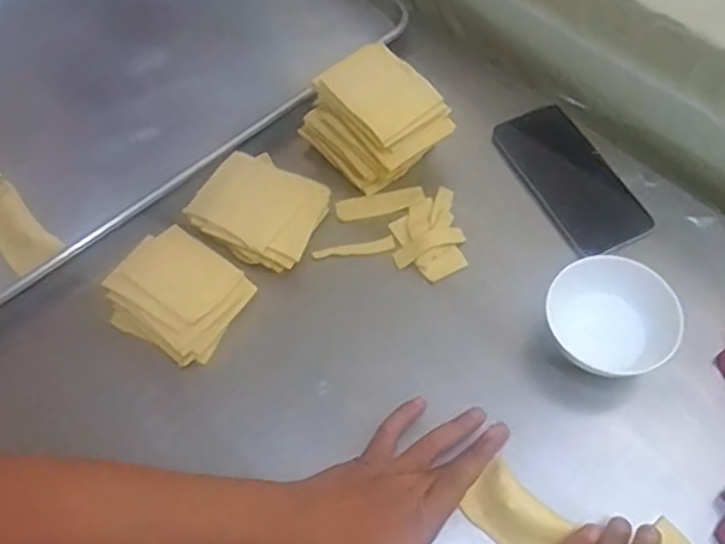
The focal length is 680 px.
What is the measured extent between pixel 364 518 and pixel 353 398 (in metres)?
0.123

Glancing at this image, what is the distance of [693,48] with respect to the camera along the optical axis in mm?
561

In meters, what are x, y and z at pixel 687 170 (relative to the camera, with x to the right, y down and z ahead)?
(0.301, -0.094, 0.627)

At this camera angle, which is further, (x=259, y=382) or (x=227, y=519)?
(x=259, y=382)

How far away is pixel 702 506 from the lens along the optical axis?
50.9 cm

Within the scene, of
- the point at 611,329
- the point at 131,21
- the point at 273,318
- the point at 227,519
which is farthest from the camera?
the point at 131,21

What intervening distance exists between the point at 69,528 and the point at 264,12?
0.626 metres

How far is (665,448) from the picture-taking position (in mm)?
533

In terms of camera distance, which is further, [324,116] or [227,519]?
[324,116]

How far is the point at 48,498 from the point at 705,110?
1.896 ft

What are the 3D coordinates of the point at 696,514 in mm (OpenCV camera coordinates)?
(251, 182, 507)

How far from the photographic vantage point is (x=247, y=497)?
1.417 feet

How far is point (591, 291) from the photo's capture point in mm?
537

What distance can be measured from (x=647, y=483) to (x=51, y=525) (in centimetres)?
42.1

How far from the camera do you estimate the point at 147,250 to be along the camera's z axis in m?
0.583

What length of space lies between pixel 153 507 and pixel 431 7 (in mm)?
602

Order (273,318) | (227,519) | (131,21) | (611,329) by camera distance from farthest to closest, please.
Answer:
(131,21) → (273,318) → (611,329) → (227,519)

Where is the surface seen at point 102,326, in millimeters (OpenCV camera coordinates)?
(-245, 52, 638)

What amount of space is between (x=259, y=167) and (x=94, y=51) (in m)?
0.384

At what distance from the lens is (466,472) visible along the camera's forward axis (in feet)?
1.551

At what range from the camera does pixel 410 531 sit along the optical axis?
448mm

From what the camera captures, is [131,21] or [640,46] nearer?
[640,46]

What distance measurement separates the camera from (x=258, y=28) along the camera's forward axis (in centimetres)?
80.5
